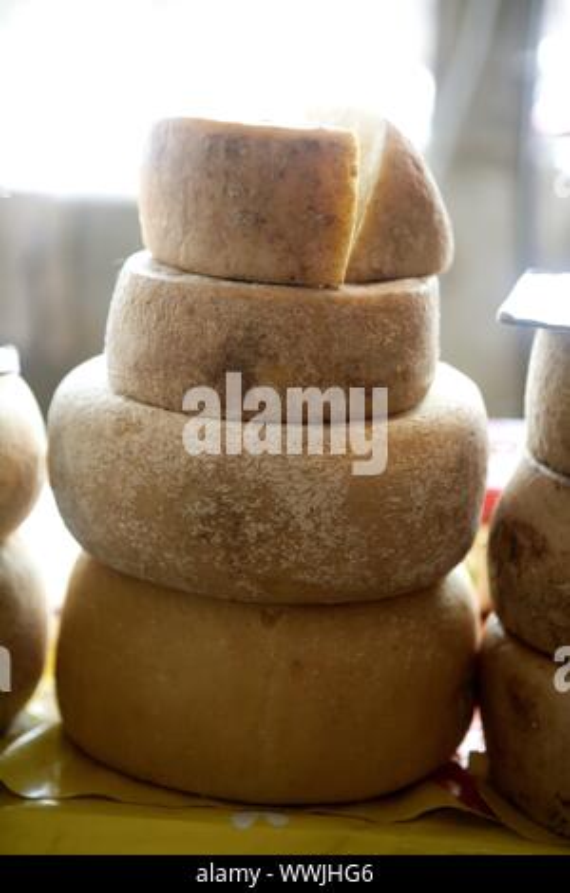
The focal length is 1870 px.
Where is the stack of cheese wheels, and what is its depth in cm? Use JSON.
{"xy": [266, 534], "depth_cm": 116.8}
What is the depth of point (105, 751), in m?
1.261
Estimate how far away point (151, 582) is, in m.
1.226
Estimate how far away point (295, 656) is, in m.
1.203
